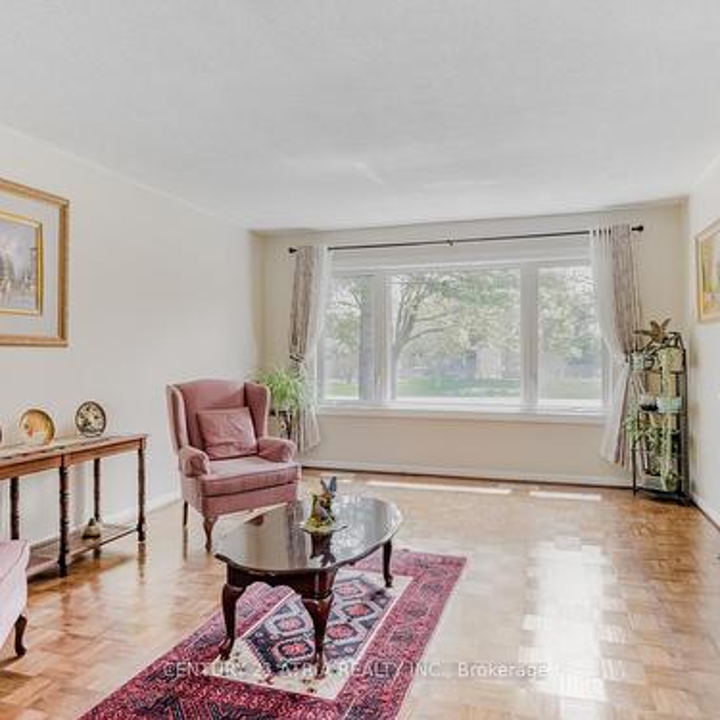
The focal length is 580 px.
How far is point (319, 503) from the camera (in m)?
2.662
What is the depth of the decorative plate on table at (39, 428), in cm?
339.8
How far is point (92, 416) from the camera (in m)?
3.798
